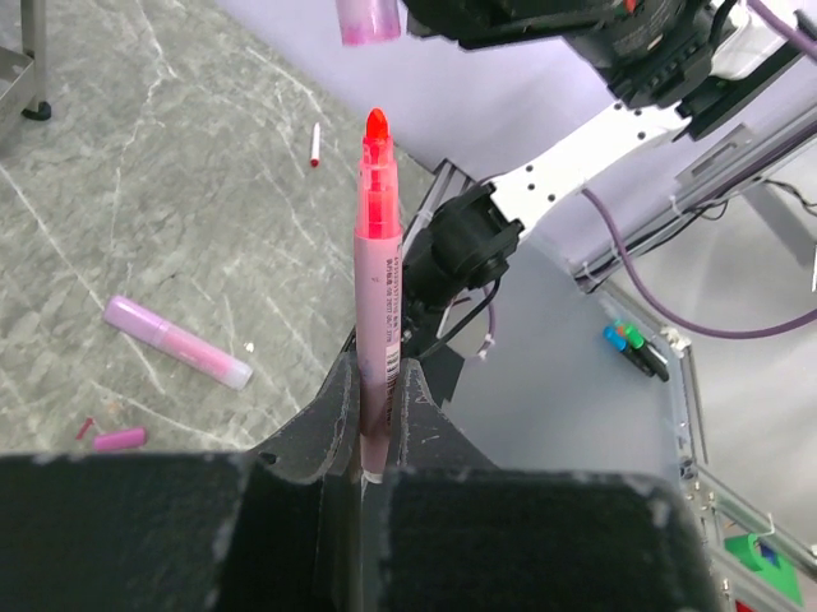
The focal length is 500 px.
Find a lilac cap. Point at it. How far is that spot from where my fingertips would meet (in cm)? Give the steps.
Where the fingertips would meet: pixel (386, 368), depth ≈ 14.9 cm
Lilac cap: pixel (125, 315), depth ≈ 37.3 cm
Ahead = object depth - fingertip depth = 37.3 - 14.9 = 22.4 cm
Right of the fingertips ≈ -20.5 cm
Down from the fingertips ≈ -1.3 cm
Total distance = sqrt(ahead^2 + right^2 + down^2) = sqrt(22.4^2 + (-20.5)^2 + (-1.3)^2) = 30.4 cm
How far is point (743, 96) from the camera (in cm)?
42.9
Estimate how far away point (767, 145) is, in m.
0.62
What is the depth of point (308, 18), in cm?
70.2
